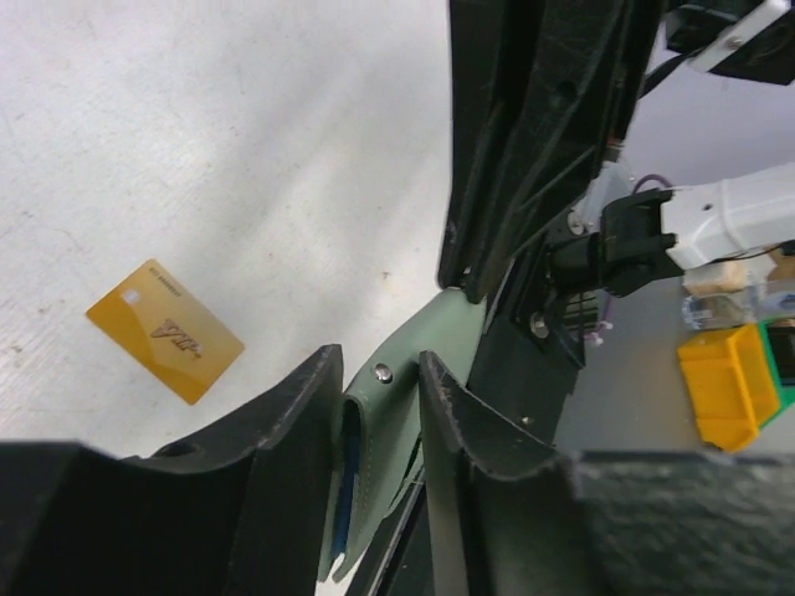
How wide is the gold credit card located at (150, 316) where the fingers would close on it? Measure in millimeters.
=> 52 millimeters wide.
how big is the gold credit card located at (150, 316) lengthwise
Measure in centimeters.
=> It measures roughly 8 centimeters.
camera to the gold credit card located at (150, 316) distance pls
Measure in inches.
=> The depth is 12 inches.
